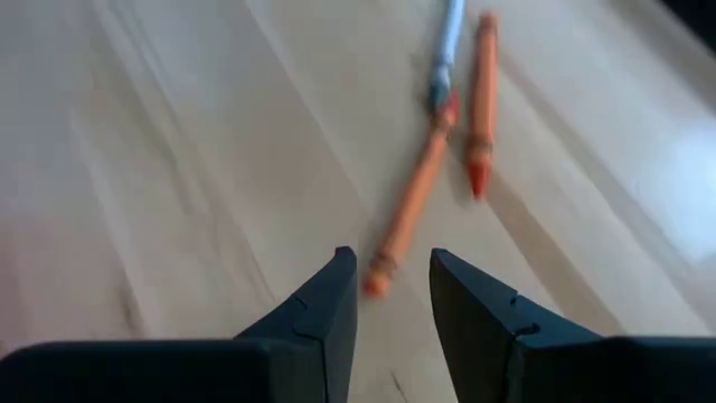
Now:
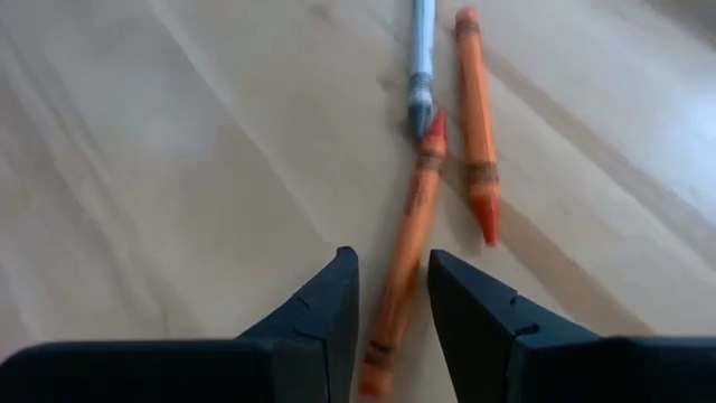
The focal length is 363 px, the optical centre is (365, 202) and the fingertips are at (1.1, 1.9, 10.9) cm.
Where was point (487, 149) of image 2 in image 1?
[487, 124]
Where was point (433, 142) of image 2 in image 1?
[446, 115]
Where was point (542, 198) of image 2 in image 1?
[523, 172]
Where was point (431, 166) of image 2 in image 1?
[440, 133]
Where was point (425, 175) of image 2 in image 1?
[435, 140]
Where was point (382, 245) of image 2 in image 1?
[393, 190]
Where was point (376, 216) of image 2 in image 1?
[391, 167]
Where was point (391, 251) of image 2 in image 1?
[399, 194]
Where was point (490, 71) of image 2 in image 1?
[500, 66]
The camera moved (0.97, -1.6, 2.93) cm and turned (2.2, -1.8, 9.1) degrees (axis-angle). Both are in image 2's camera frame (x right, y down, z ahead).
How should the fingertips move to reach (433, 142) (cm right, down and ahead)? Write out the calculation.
Same point in image 1: (446, 115)
Lens distortion: small
With the camera's turn undone = (446, 115) rotated by (-2.2, 1.8, -9.1) degrees = (444, 116)
Parallax in y = 116 - 142 = -26 px
Pixels from centre = 116 - 202 = -86 px
Depth = (focal length · move down - pixels from centre · move ahead) / parallax = (363 · (-1.6) - (-86) · 2.93) / (-26) = (-580.8 - (-251.98)) / (-26) = -328.82 / (-26) = 12.6 cm
Right of the camera = (x - centre x) · depth / focal length = (433 - 365) · 12.6 / 363 = 2.4 cm
Down from the camera = (y - centre y) · depth / focal length = (142 - 202) · 12.6 / 363 = -2.1 cm
Offset = (right, down, depth) - fingertips = (2.4, -2.1, 12.6) - (1.1, 1.9, 10.9) = (1.3, -4.0, 1.7) cm
Between the fingers? no
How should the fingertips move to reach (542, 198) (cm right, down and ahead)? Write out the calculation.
Same point in image 1: (523, 172)
Lens distortion: small
With the camera's turn undone = (523, 172) rotated by (-2.2, 1.8, -9.1) degrees = (530, 160)
Parallax in y = 160 - 198 = -38 px
Pixels from centre = 160 - 202 = -42 px
Depth = (focal length · move down - pixels from centre · move ahead) / parallax = (363 · (-1.6) - (-42) · 2.93) / (-38) = (-580.8 - (-123.06)) / (-38) = -457.74 / (-38) = 12.0 cm
Right of the camera = (x - centre x) · depth / focal length = (542 - 365) · 12.0 / 363 = 5.9 cm
Down from the camera = (y - centre y) · depth / focal length = (198 - 202) · 12.0 / 363 = -0.1 cm
Offset = (right, down, depth) - fingertips = (5.9, -0.1, 12.0) - (1.1, 1.9, 10.9) = (4.8, -2.0, 1.1) cm
Between the fingers? no
